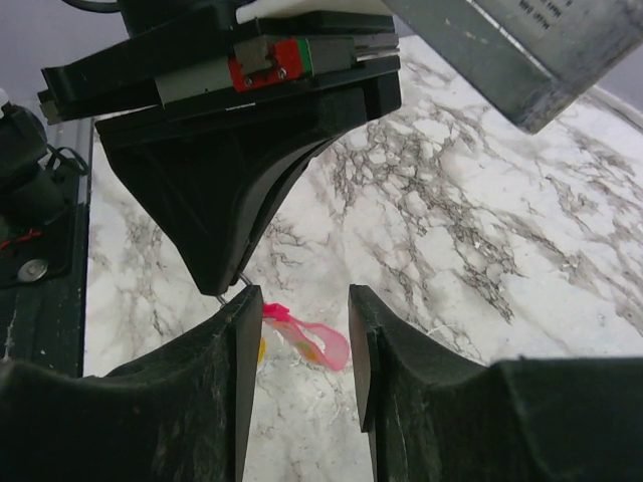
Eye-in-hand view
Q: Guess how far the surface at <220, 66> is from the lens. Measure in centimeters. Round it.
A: Around 9 cm.
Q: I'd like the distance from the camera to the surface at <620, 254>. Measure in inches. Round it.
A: Looks like 16 in.
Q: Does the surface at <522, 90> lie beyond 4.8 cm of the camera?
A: Yes.
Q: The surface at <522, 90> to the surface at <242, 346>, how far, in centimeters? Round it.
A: Roughly 8 cm.
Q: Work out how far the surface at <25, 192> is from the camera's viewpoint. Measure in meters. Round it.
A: Looks like 0.42 m.
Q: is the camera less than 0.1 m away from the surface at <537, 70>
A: Yes.
